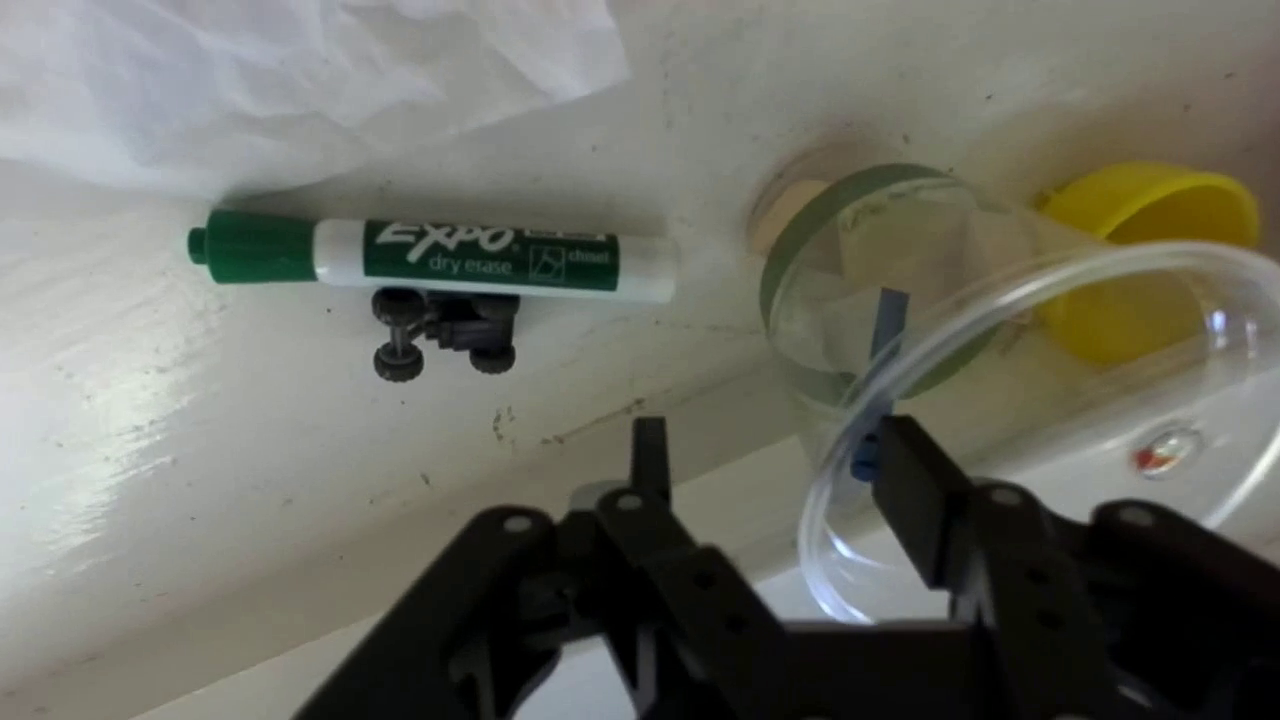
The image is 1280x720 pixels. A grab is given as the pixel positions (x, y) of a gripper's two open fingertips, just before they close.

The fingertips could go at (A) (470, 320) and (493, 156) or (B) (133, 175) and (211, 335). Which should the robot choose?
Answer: A

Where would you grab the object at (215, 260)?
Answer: [[449, 302], [450, 176]]

